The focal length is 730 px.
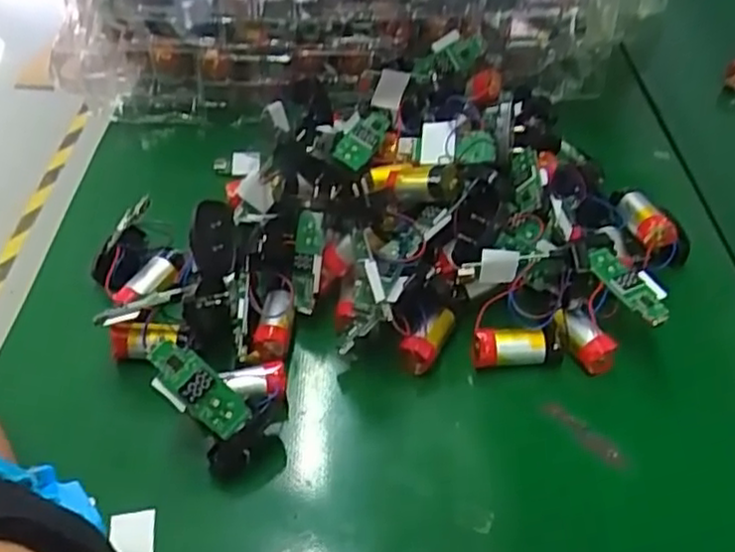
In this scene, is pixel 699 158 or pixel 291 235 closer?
pixel 291 235

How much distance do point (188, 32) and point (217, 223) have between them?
0.159m

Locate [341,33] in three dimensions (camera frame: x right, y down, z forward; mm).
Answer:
(-15, -141, 423)

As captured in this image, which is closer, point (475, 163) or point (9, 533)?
point (9, 533)

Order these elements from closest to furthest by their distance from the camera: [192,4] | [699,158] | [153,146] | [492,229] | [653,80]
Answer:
[492,229] → [192,4] → [153,146] → [699,158] → [653,80]

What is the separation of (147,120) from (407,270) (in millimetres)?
216

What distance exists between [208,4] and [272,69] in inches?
2.03

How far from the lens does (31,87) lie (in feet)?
6.674

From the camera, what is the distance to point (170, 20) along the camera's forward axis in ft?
1.323

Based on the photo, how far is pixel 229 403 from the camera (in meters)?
0.265

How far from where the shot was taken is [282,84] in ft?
1.431

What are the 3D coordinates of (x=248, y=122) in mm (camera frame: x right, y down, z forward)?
(-73, -95, 450)

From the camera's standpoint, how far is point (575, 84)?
17.42 inches

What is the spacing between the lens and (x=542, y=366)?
31.0cm

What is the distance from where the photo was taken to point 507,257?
0.298 meters

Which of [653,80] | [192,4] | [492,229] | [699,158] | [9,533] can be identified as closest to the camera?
[9,533]

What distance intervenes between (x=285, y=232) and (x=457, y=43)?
0.448 ft

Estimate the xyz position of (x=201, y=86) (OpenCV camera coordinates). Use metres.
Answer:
(-0.100, -0.114, 0.440)

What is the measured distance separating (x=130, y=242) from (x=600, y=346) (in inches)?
8.50

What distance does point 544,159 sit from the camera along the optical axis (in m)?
0.361

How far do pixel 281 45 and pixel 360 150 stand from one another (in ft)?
0.358

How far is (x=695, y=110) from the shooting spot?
51.6cm

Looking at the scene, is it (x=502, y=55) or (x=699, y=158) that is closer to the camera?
(x=502, y=55)
